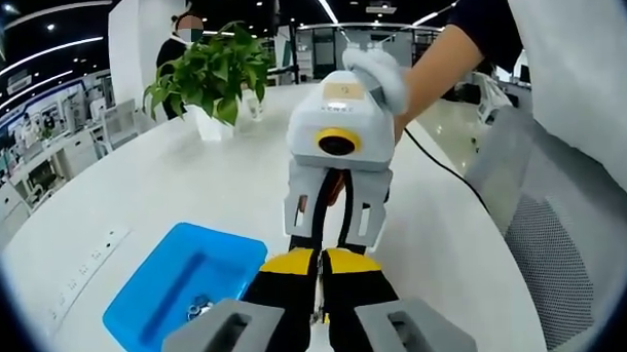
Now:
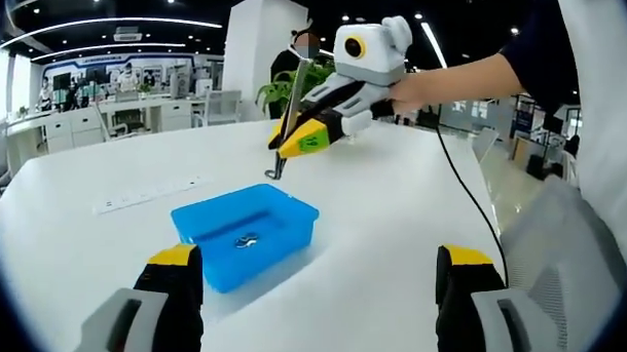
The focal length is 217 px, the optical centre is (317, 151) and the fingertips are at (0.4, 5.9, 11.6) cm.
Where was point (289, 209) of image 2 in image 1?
[224, 246]
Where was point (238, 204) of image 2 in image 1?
[167, 262]
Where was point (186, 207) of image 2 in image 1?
[115, 301]
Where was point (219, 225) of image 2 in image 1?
[158, 302]
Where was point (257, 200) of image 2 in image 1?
[183, 246]
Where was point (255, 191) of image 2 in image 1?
[175, 235]
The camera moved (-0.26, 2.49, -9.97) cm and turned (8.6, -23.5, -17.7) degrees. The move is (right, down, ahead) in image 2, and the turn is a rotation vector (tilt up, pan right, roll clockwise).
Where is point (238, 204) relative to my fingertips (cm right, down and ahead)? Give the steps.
In image 1: (167, 262)
Lens distortion: too large to triangulate
Depth ≈ 31.0 cm
Right of the camera ≈ -12.0 cm
Down from the camera ≈ 8.2 cm
Offset = (right, down, depth) - fingertips = (-12.0, 8.2, 31.0) - (0.4, 5.9, 11.6) = (-12.4, 2.3, 19.4) cm
If I closed now, would that point be between the fingertips? no
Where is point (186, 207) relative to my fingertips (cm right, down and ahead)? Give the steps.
In image 1: (115, 301)
Lens distortion: too large to triangulate
Depth ≈ 24.4 cm
Right of the camera ≈ -17.4 cm
Down from the camera ≈ 7.5 cm
Offset = (right, down, depth) - fingertips = (-17.4, 7.5, 24.4) - (0.4, 5.9, 11.6) = (-17.8, 1.6, 12.8) cm
If I closed now, would that point be between the fingertips? no
